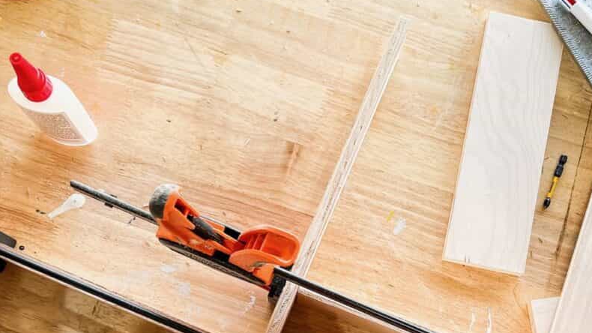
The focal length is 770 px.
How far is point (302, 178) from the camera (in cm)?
78.1
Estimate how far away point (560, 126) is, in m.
0.803
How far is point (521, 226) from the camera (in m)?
0.776
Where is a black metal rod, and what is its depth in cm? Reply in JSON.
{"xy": [112, 298], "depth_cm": 68.0}
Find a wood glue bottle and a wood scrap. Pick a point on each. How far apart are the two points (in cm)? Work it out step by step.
Wood glue bottle: pixel (51, 105), depth ≈ 71.2 cm
Wood scrap: pixel (300, 265), depth ≈ 69.5 cm
Difference across the image ≈ 27.3 cm
Depth difference = 71.2 - 69.5 = 1.7 cm
Total distance = √(difference across the image² + depth difference²) = √(27.3² + 1.7²) = 27.4 cm
